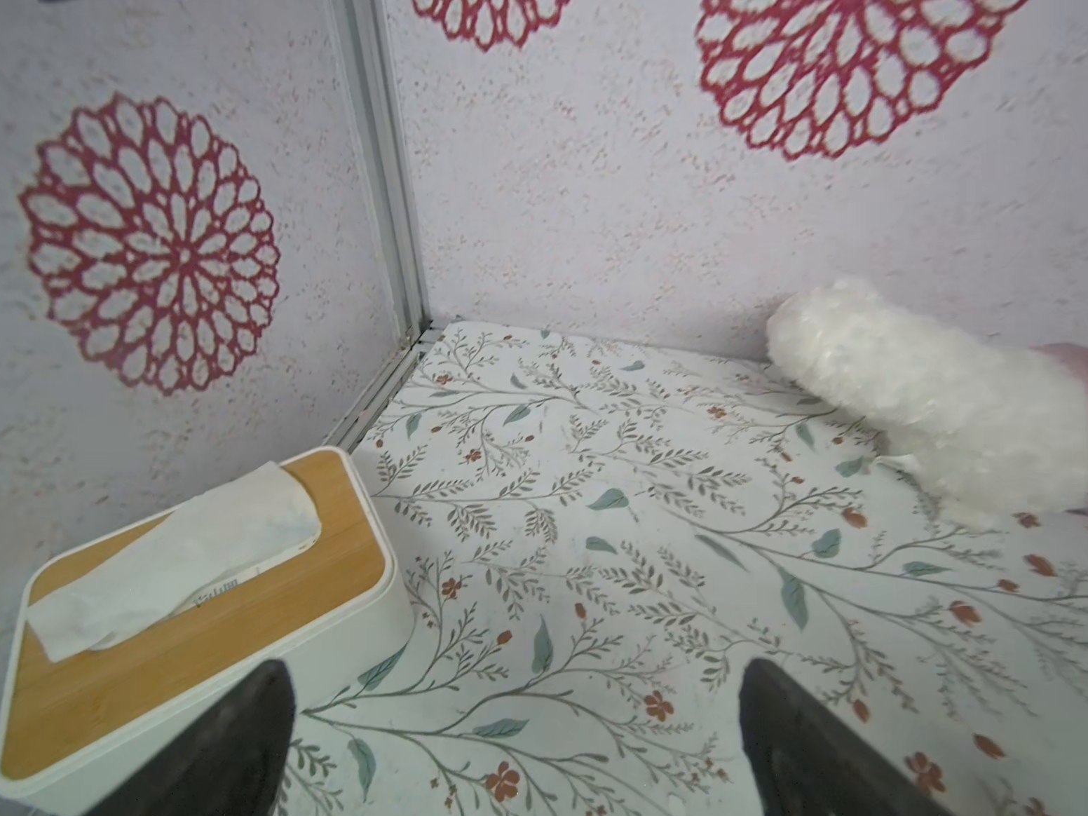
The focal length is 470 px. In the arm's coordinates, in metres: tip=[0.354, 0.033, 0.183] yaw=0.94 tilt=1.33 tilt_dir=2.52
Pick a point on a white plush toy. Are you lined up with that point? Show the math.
White plush toy: pixel (1058, 427)
Spot straight below the gripper: below the picture
Gap right in the picture ≈ 0.298 m
Gap up in the picture ≈ 0.156 m
Picture right, in the arm's axes = (cos(yaw), sin(yaw)) = (cos(0.94), sin(0.94)) = (0.590, 0.808)
Picture up, in the arm's axes = (-sin(yaw), cos(yaw)) = (-0.808, 0.590)
Move = gap right × picture right + gap up × picture up = 0.298 × (0.590, 0.808) + 0.156 × (-0.808, 0.590) = (0.050, 0.333) m
Goal = tip + move = (0.354, 0.033) + (0.050, 0.333) = (0.404, 0.366) m
Length of the move = √(0.050² + 0.333²) = 0.337 m
Lined up (within 0.02 m)? 0.337 ≥ 0.02, so no
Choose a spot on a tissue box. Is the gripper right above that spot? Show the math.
Tissue box: pixel (90, 711)
Spot straight below the gripper: below the picture
Gap right in the picture ≈ -0.189 m
Gap up in the picture ≈ 0.035 m
Picture right, in the arm's axes = (cos(yaw), sin(yaw)) = (cos(0.94), sin(0.94)) = (0.590, 0.808)
Picture up, in the arm's axes = (-sin(yaw), cos(yaw)) = (-0.808, 0.590)
Move = gap right × picture right + gap up × picture up = -0.189 × (0.590, 0.808) + 0.035 × (-0.808, 0.590) = (-0.140, -0.132) m
Goal = tip + move = (0.354, 0.033) + (-0.140, -0.132) = (0.214, -0.099) m
Length of the move = √((-0.140)² + (-0.132)²) = 0.192 m
Lined up (within 0.02 m)? 0.192 ≥ 0.02, so no
